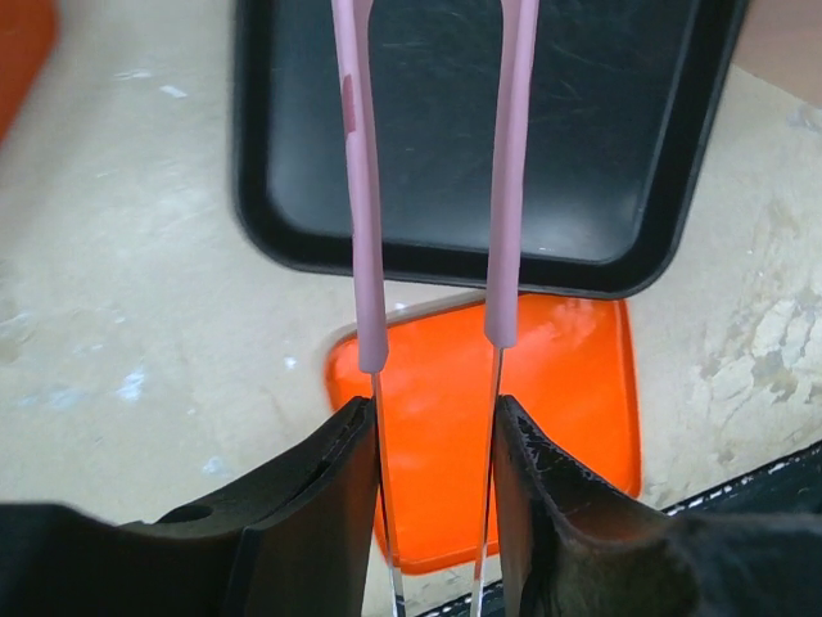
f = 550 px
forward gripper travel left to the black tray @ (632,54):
0.219 metres
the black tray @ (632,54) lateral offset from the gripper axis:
Right by 0.098 metres
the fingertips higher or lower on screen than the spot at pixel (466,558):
Higher
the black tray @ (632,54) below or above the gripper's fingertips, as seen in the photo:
Above
